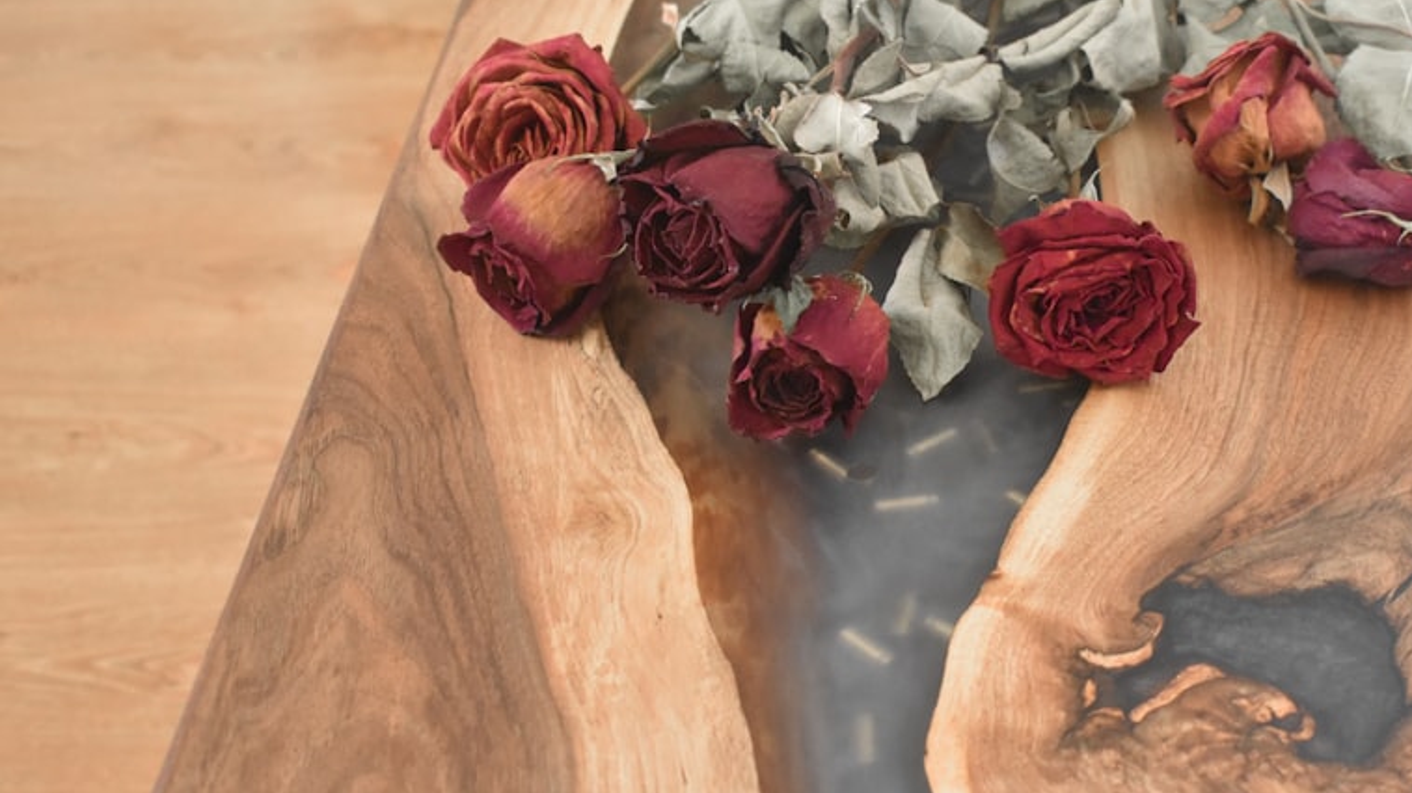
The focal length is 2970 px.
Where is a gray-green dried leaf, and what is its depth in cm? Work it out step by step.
Position in the image: (930, 319)
Endpoints: (917, 235), (941, 389)
Span in the image = sqrt((941 - 917)^2 + (389 - 235)^2) = 156 px
Real span: about 3.6 cm
Distance from the camera = focal length * real span / span in the image = 2970 * 3.6 / 156 = 68.5 cm
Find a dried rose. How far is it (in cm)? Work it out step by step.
Position in the image: (719, 213)
Endpoints: (623, 203), (831, 224)
Span in the image = sqrt((831 - 623)^2 + (224 - 203)^2) = 209 px
Real span: about 4.6 cm
Distance from the camera = focal length * real span / span in the image = 2970 * 4.6 / 209 = 65.4 cm
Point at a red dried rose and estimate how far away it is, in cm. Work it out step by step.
Position in the image: (533, 108)
Endpoints: (427, 134), (621, 92)
Span in the image = sqrt((621 - 427)^2 + (134 - 92)^2) = 198 px
Real span: about 4.6 cm
Distance from the camera = focal length * real span / span in the image = 2970 * 4.6 / 198 = 69.0 cm
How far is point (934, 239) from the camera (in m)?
0.698
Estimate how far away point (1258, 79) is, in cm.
69.5
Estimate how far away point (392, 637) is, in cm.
61.6
